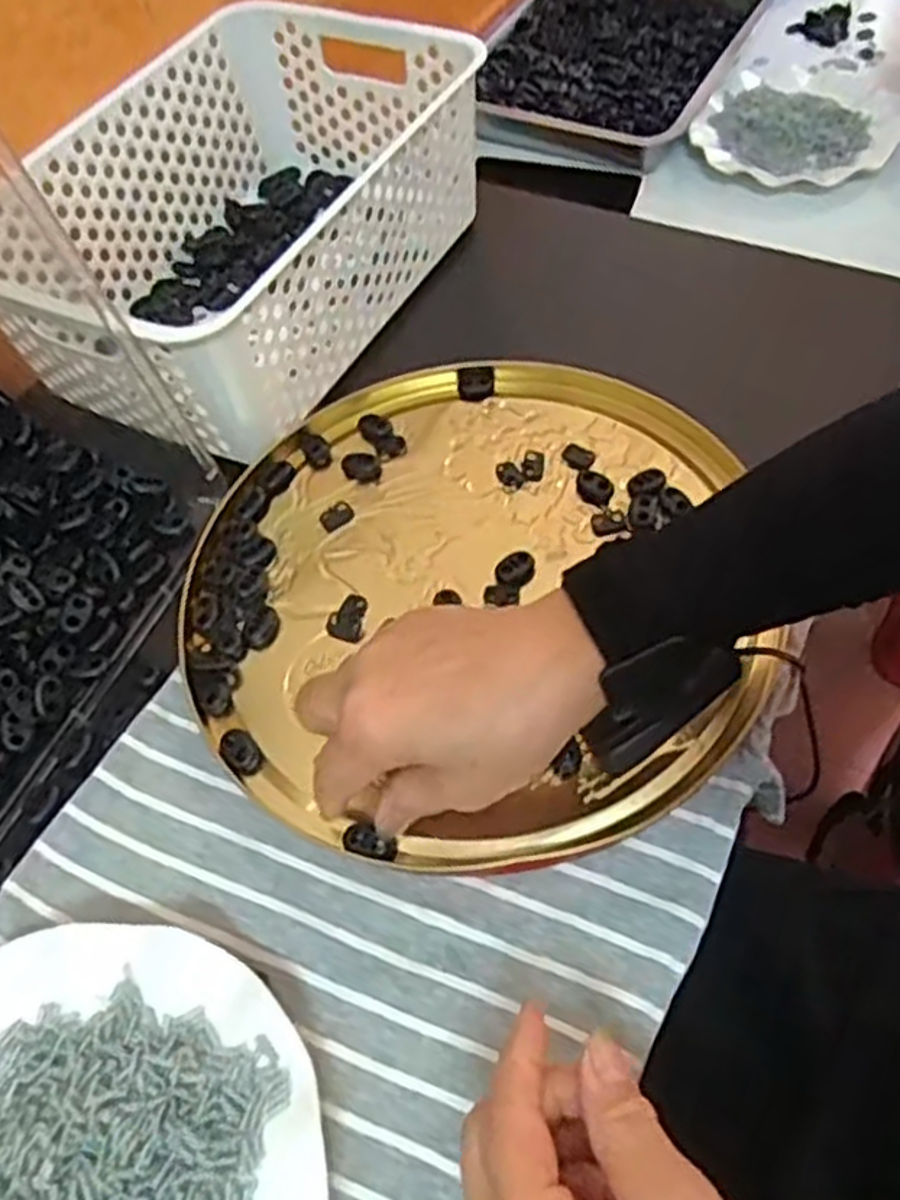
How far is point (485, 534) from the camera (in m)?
0.476
